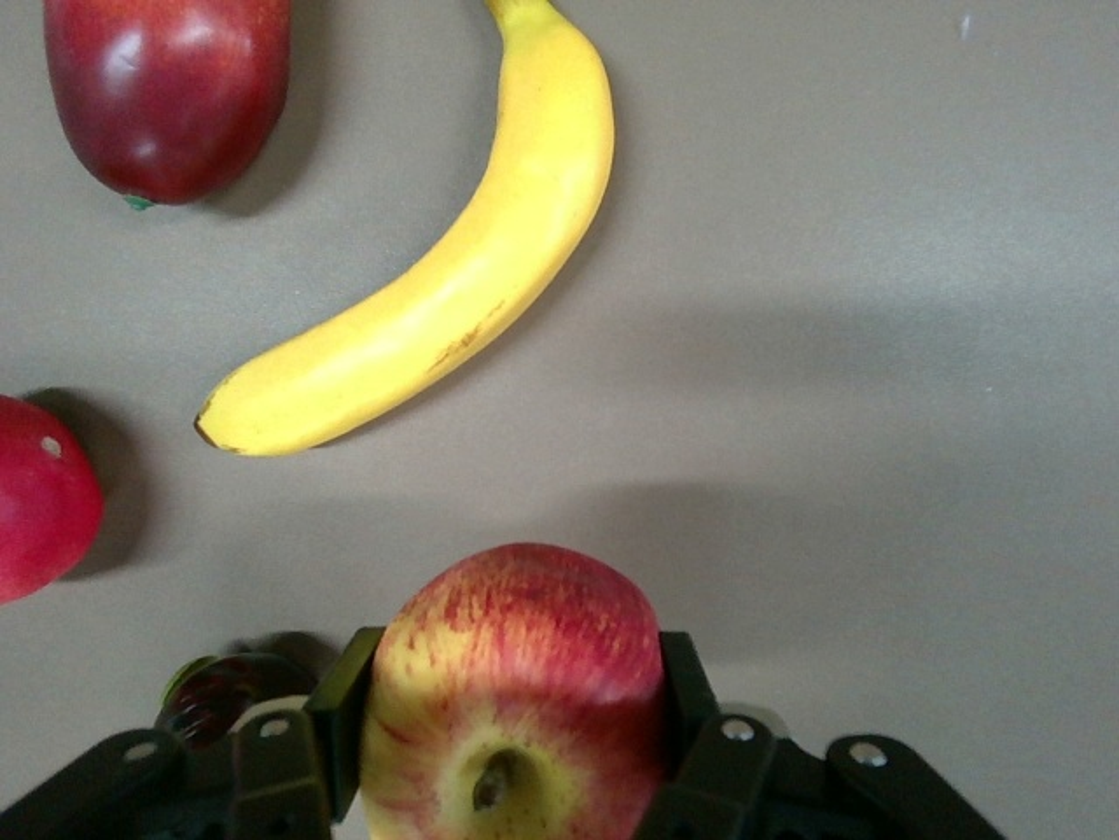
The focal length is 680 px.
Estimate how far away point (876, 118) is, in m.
0.23
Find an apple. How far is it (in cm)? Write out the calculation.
Location: (514, 725)
Opposite edges: (371, 691), (665, 691)
Span in the image = 665 - 371 = 294 px
Actual span ≈ 5.7 cm
Depth = focal length · actual span / span in the image = 680 · 5.7 / 294 = 13.2 cm
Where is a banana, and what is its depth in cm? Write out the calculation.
Location: (371, 357)
Opposite edges: (301, 451), (588, 41)
Span in the image = √((588 - 301)² + (451 - 41)²) = 500 px
Actual span ≈ 16.3 cm
Depth = focal length · actual span / span in the image = 680 · 16.3 / 500 = 22.2 cm
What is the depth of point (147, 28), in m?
0.19
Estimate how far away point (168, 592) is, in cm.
26.8
